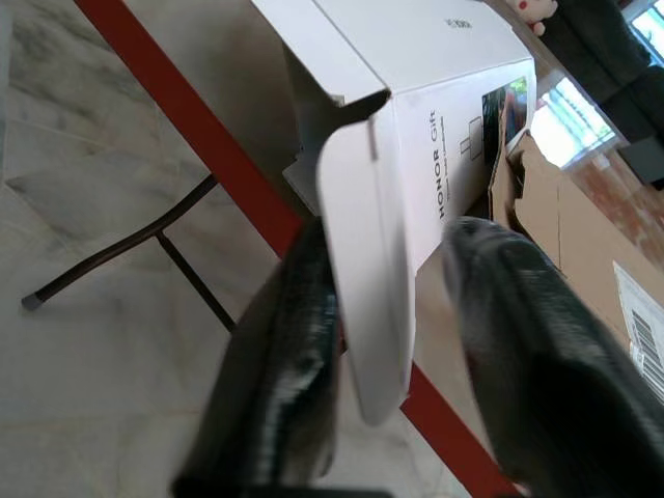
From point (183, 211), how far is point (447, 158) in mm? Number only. 674
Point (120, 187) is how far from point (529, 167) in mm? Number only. 930
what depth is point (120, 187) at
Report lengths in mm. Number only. 927
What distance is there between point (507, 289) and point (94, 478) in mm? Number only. 831
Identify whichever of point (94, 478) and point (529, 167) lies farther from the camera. point (94, 478)
